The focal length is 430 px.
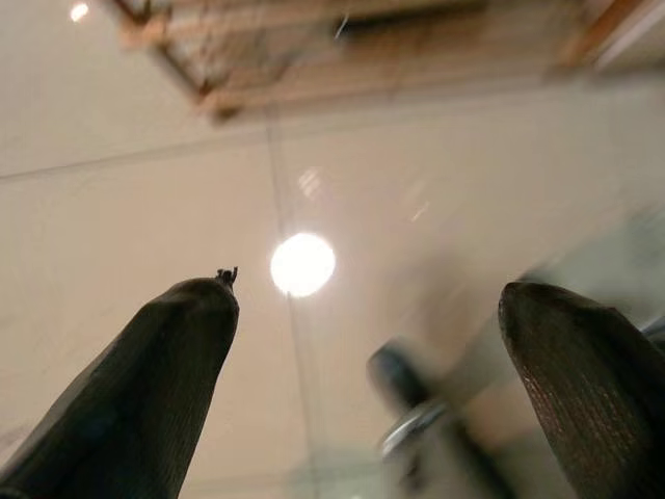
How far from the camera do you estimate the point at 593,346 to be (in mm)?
69

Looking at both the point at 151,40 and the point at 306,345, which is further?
the point at 306,345

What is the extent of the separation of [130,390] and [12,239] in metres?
0.989

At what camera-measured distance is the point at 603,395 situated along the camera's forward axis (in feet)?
0.216

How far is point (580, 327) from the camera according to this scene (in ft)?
0.237

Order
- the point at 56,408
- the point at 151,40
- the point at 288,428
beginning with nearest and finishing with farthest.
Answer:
the point at 56,408, the point at 151,40, the point at 288,428

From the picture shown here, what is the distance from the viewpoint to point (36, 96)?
844 millimetres

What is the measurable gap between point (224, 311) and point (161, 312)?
18 mm

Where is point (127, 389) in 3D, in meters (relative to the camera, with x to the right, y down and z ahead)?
(-0.031, 0.021, 0.061)

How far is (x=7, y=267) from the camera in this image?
0.831 m

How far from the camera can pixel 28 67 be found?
2.781ft

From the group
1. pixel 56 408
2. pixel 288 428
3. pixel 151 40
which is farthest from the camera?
pixel 288 428

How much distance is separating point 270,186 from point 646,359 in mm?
714

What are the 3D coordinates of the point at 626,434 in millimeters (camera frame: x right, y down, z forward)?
(42, 27, 62)

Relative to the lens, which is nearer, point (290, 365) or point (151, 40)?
point (151, 40)

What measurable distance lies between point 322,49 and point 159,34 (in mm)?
347

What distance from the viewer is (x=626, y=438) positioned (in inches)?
2.43

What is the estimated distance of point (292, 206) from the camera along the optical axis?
2.435ft

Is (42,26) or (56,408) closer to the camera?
(56,408)

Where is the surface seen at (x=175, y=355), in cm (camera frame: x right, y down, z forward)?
(-2.8, 1.8, 7.2)

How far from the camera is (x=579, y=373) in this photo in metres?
0.072

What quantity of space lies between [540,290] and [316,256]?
2.114 ft
